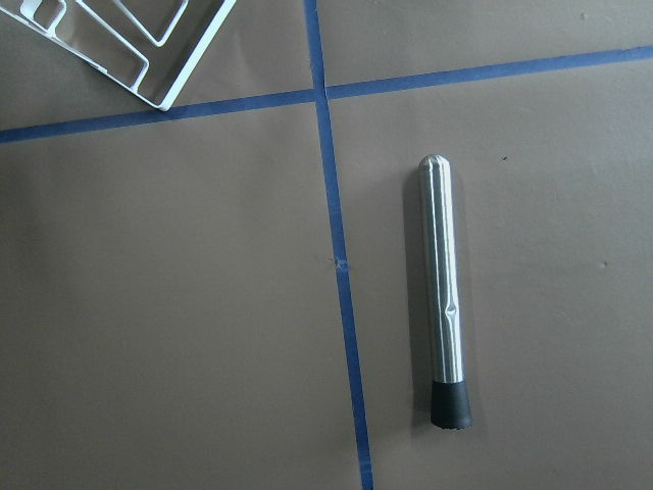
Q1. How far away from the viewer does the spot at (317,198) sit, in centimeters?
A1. 37 centimeters.

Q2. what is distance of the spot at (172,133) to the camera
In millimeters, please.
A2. 373 millimeters.

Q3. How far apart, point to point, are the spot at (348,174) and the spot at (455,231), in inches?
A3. 4 inches.

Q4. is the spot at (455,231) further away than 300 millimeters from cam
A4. Yes.

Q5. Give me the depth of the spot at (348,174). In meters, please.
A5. 0.37 meters.

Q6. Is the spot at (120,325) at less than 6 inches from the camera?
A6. No.

